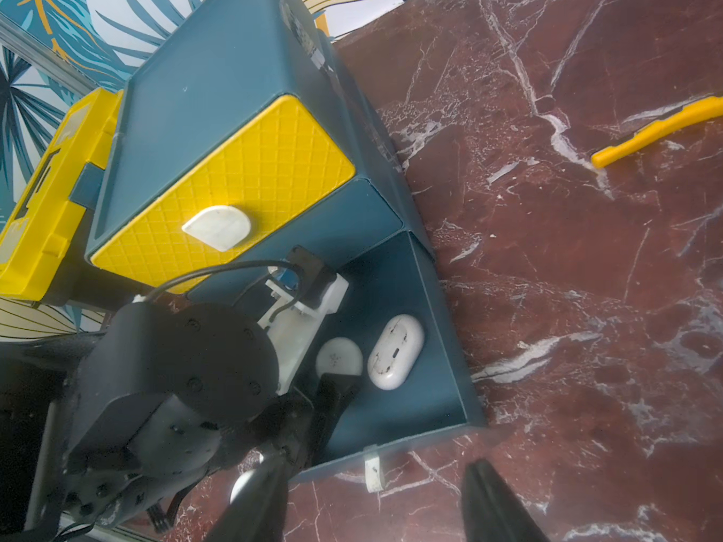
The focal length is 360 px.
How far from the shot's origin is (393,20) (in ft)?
1.84

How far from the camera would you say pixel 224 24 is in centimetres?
28.1

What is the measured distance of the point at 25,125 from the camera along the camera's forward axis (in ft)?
2.32

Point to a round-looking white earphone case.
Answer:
[339, 359]

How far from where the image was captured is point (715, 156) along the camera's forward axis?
0.27 meters

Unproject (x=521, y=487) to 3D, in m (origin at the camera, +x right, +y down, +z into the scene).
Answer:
(0.118, 0.149, 0.263)

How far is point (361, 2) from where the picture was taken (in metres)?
0.60

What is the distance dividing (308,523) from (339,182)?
0.969ft

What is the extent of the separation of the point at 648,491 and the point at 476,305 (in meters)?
0.17

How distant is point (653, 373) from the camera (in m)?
0.24

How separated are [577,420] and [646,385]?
0.05m

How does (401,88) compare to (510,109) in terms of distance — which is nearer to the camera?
(510,109)

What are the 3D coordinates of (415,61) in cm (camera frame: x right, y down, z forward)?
(7.5, -27.1, 49.7)

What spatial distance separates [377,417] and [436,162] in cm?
26.6

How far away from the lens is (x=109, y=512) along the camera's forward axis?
0.608 ft

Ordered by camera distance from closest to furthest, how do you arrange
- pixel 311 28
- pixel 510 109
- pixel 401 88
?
pixel 311 28
pixel 510 109
pixel 401 88

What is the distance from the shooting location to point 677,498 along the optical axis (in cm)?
21.8

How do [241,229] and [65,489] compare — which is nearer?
[65,489]
